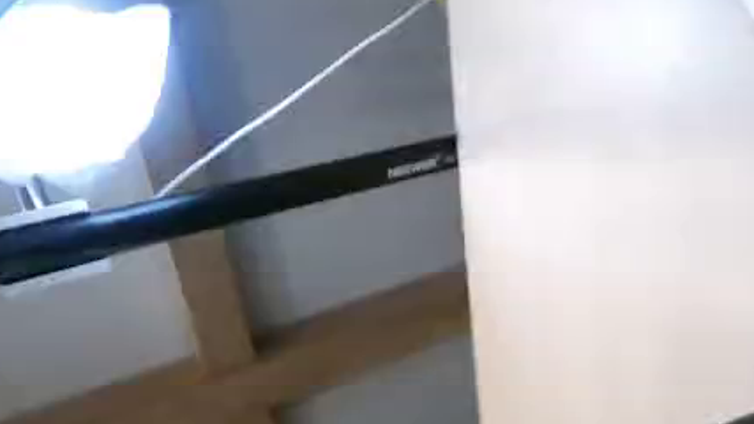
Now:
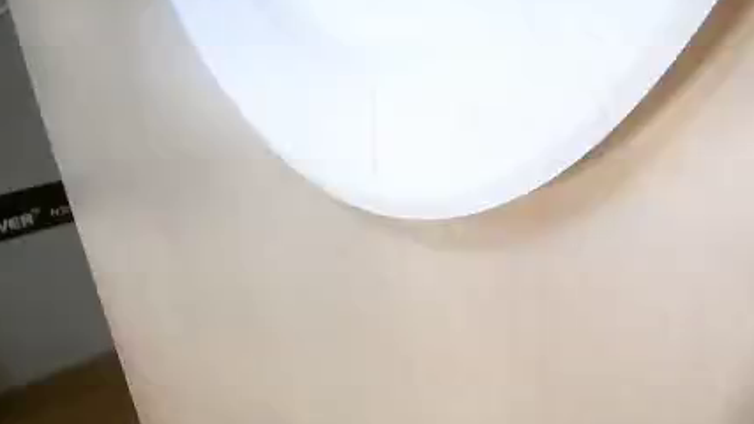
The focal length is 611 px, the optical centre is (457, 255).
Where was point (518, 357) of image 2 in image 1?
out of view
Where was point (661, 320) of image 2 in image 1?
out of view
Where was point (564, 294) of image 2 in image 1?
out of view
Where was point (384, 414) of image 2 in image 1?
out of view
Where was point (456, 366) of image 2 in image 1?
out of view
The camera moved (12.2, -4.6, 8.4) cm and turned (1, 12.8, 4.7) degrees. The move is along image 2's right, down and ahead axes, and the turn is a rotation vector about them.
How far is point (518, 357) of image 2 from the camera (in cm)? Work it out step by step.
In image 1: out of view, so can't triangulate
Estimated depth ≈ 12.4 cm
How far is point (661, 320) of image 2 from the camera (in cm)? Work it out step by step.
In image 1: out of view, so can't triangulate
Estimated depth ≈ 9.7 cm
